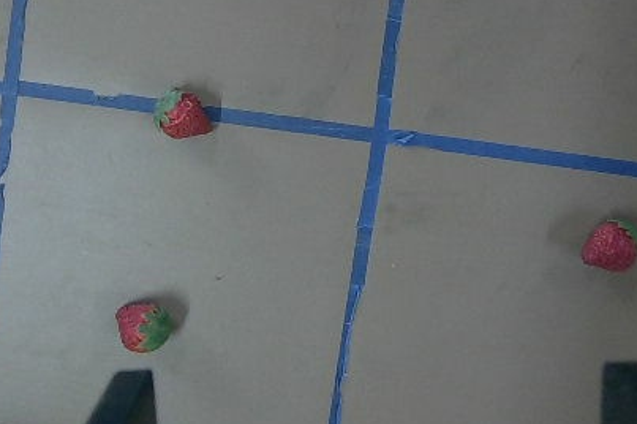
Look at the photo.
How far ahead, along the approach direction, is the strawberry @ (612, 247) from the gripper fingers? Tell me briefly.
30.3 centimeters forward.
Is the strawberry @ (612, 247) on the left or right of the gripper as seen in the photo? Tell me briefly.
Right, judging by the image.
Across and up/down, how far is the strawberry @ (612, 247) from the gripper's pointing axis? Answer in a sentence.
Shift 17.1 centimeters right and 5.5 centimeters down.
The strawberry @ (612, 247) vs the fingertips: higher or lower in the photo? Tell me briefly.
The strawberry @ (612, 247) is higher in the photo.
